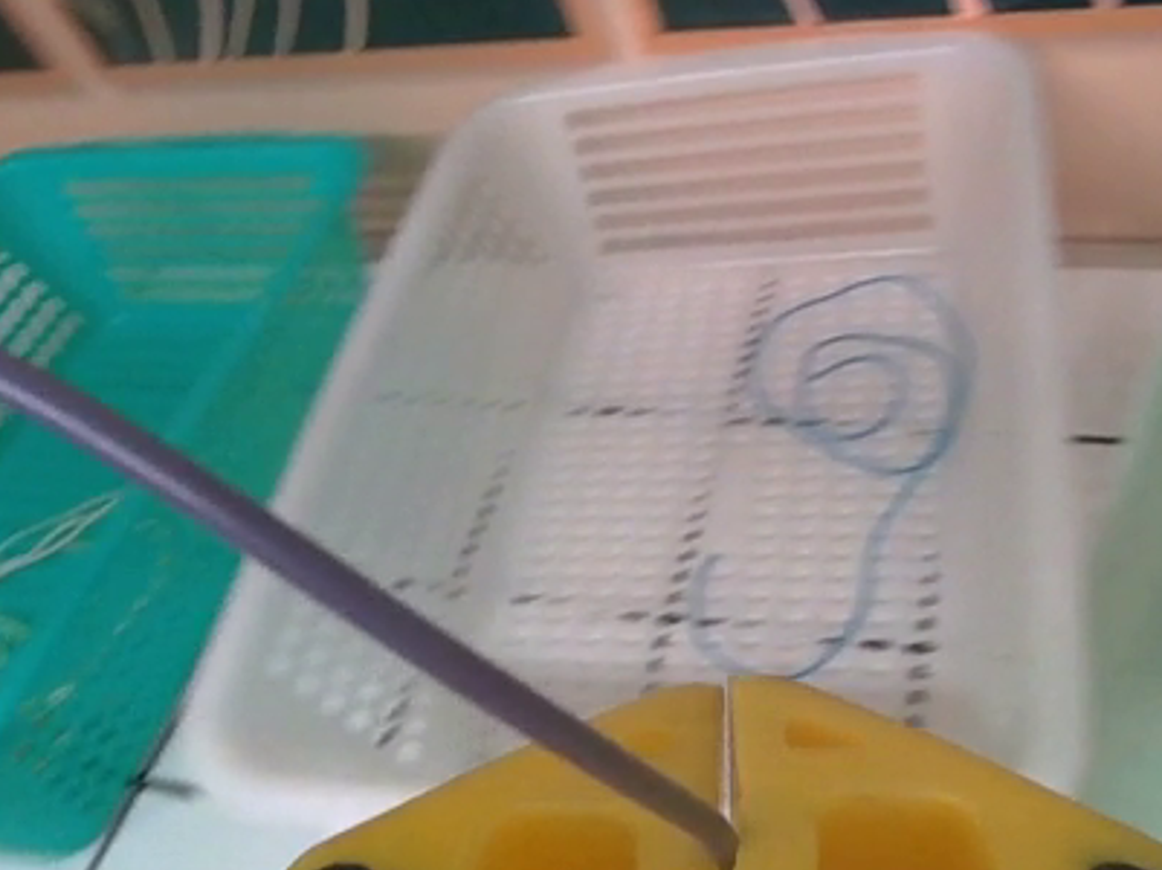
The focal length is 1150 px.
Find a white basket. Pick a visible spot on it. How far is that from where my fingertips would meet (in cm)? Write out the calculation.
Where the fingertips would meet: at (728, 745), depth ≈ 9.3 cm
White basket: at (540, 439), depth ≈ 52.3 cm
Forward = object depth − fingertip depth = 52.3 − 9.3 = 43.0 cm
Right of the fingertips ≈ -7.6 cm
Down from the fingertips ≈ 1.9 cm
Total distance = √(forward² + right² + down²) = √(43.0² + (-7.6)² + 1.9²) = 43.7 cm
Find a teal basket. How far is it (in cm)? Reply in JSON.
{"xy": [178, 279], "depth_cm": 65.5}
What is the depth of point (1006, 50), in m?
0.48
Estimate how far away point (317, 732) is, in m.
0.38
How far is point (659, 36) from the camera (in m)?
0.54
